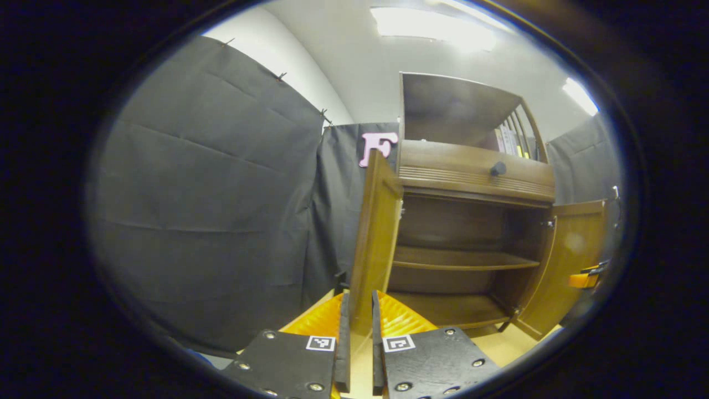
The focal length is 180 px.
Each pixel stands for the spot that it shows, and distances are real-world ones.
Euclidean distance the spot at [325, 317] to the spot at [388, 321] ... 0.038m
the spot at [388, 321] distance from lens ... 0.079m
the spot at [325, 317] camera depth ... 0.088m
